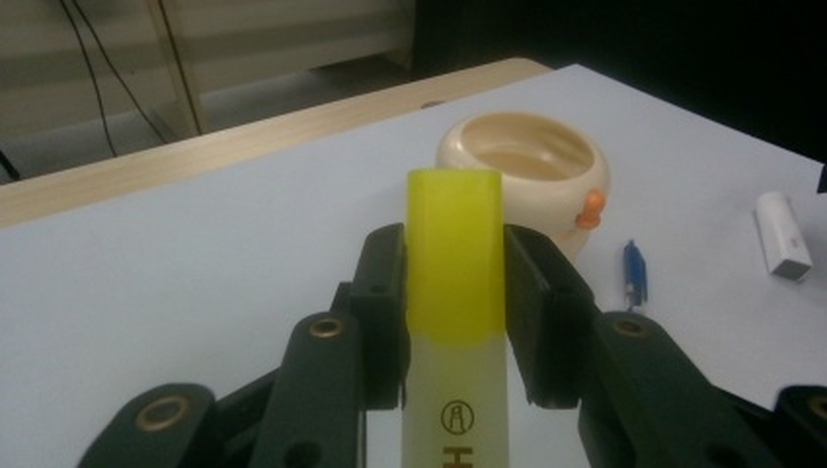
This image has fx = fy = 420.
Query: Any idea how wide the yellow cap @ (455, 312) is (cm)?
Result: 2.1 cm
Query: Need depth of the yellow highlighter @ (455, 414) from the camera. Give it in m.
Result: 0.084 m
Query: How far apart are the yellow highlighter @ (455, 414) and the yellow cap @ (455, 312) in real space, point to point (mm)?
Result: 20 mm
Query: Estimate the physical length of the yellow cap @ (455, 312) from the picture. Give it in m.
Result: 0.037 m
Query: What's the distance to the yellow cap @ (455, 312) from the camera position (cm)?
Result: 9.1 cm
